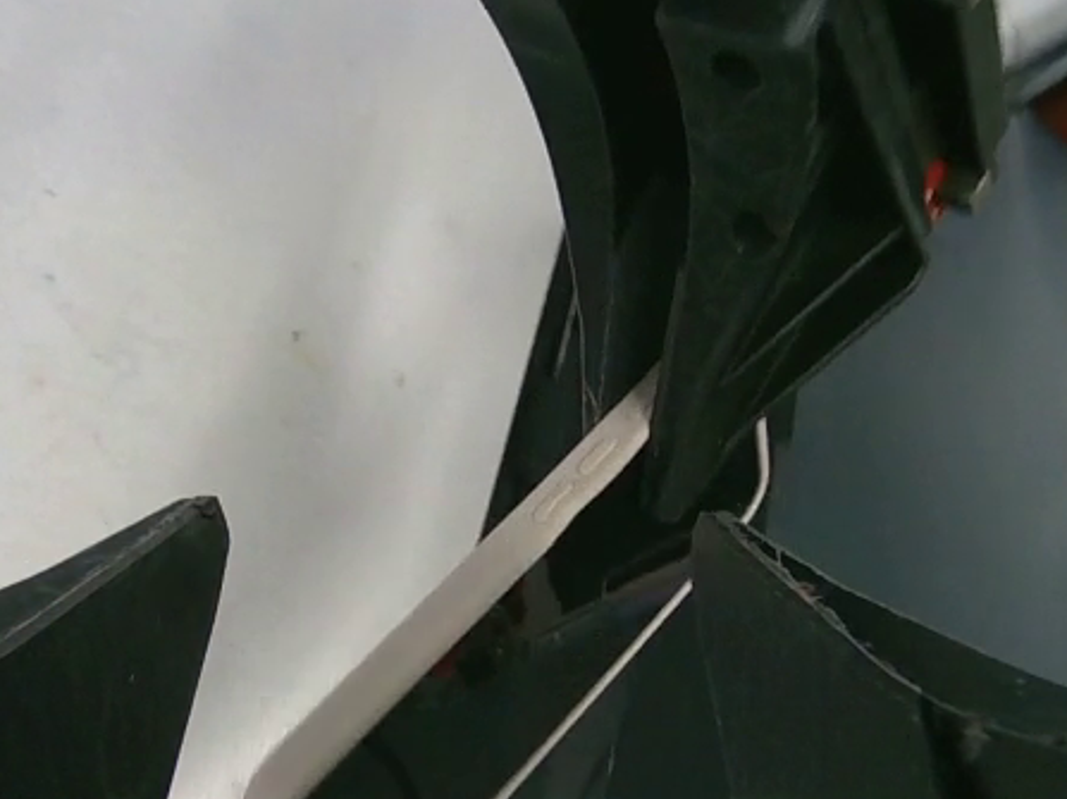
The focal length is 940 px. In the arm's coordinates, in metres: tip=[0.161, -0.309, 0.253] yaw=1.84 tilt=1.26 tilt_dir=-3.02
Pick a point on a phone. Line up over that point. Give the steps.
Phone: pixel (371, 797)
Spot straight below the gripper: (210, 655)
Offset right in the picture ~ 0.006 m
Offset up in the picture ~ -0.042 m
Picture right, in the arm's axes = (cos(yaw), sin(yaw)) = (cos(1.84), sin(1.84)) = (-0.266, 0.964)
Picture up, in the arm's axes = (-sin(yaw), cos(yaw)) = (-0.964, -0.266)
Move = offset right * picture right + offset up * picture up = 0.006 * (-0.266, 0.964) + (-0.042) * (-0.964, -0.266) = (0.039, 0.017) m
New position = tip + move = (0.161, -0.309) + (0.039, 0.017) = (0.200, -0.292) m
Length of the move = sqrt(0.039**2 + 0.017**2) = 0.043 m
Lined up before moving (within 0.02 m)? 0.043 >= 0.02, so no
